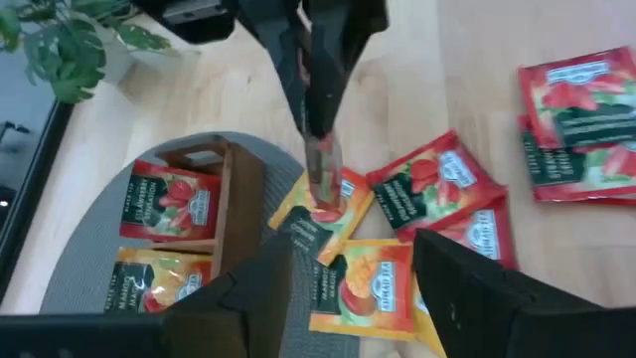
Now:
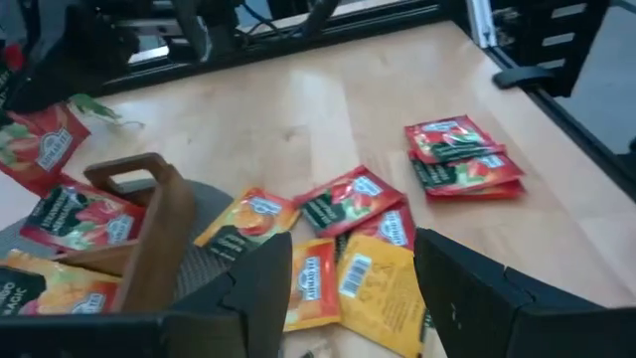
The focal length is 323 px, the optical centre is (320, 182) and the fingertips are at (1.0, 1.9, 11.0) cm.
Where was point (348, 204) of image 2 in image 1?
[430, 195]
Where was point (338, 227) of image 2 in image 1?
[417, 226]
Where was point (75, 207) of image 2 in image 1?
[157, 194]
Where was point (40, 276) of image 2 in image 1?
[148, 266]
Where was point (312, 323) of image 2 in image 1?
[386, 334]
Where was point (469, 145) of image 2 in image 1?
[617, 117]
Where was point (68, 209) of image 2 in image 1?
[151, 198]
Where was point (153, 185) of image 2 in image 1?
[220, 161]
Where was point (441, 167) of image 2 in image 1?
[564, 153]
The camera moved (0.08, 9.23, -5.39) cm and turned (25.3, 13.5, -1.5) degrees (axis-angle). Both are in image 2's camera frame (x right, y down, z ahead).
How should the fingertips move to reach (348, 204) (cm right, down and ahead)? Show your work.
Same point in image 1: (430, 195)
Lens distortion: small
With the camera's turn undone = (430, 195) rotated by (-25.3, -13.5, 1.5) degrees = (355, 349)
Parallax in y = 349 - 204 = 145 px
Pixels from centre = 349 - 182 = 167 px
Depth = (focal length * move down - pixels from centre * move ahead) / parallax = (323 * 9.23 - 167 * (-5.39)) / 145 = (2981.29 - (-900.13)) / 145 = 3881.42 / 145 = 26.8 cm
Right of the camera = (x - centre x) * depth / focal length = (348 - 320) * 26.8 / 323 = 2.3 cm
Down from the camera = (y - centre y) * depth / focal length = (204 - 182) * 26.8 / 323 = 1.8 cm
From the fingertips = (right, down, depth) - fingertips = (2.3, 1.8, 26.8) - (1.0, 1.9, 11.0) = (1.3, -0.1, 15.8) cm
Between the fingers? no
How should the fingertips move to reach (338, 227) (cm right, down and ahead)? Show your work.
Same point in image 1: (417, 226)
Lens distortion: small
With the camera's turn undone = (417, 226) rotated by (-25.3, -13.5, 1.5) degrees = (343, 389)
Parallax in y = 389 - 227 = 162 px
Pixels from centre = 389 - 182 = 207 px
Depth = (focal length * move down - pixels from centre * move ahead) / parallax = (323 * 9.23 - 207 * (-5.39)) / 162 = (2981.29 - (-1115.73)) / 162 = 4097.02 / 162 = 25.3 cm
Right of the camera = (x - centre x) * depth / focal length = (338 - 320) * 25.3 / 323 = 1.4 cm
Down from the camera = (y - centre y) * depth / focal length = (227 - 182) * 25.3 / 323 = 3.5 cm
From the fingertips = (right, down, depth) - fingertips = (1.4, 3.5, 25.3) - (1.0, 1.9, 11.0) = (0.4, 1.6, 14.3) cm
Between the fingers? no
